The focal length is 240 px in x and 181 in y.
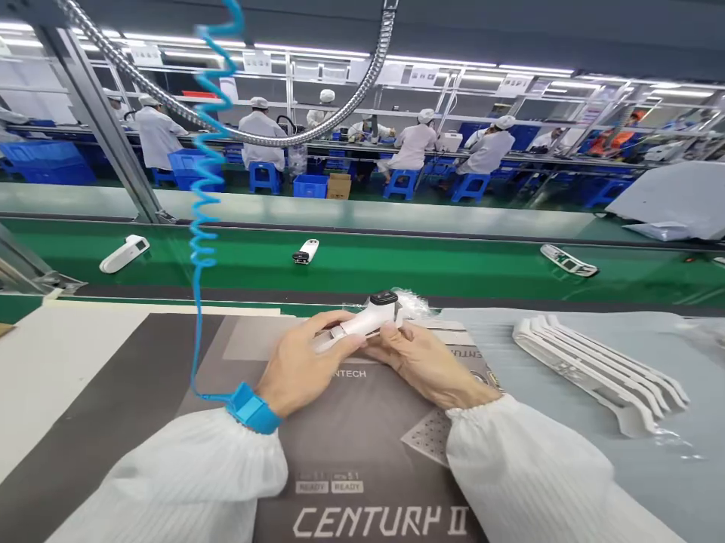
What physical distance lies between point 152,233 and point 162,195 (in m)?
3.08

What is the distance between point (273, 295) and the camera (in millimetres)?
412

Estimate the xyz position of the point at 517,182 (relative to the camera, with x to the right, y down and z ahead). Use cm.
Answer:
(322.5, -250.9, 556.8)

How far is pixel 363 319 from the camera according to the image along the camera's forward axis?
0.29 metres

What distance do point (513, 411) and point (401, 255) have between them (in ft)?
1.59

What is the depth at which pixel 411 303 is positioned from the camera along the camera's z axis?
0.40m

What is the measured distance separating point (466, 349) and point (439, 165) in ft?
17.14

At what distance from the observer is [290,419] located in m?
0.25

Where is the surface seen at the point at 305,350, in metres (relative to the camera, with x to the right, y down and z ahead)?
(-0.058, 0.106, 0.234)

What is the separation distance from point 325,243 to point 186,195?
10.698 ft

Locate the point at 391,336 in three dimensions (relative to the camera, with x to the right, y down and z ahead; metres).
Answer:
(0.031, 0.097, 0.275)

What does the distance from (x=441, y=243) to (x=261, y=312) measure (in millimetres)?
534

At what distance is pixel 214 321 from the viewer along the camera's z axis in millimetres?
329

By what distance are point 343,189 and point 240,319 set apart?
3.08 metres

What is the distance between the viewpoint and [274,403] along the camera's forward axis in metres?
0.19

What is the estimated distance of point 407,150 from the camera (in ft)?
10.42

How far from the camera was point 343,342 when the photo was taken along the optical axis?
0.870 ft

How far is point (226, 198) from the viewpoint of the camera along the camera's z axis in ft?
10.00
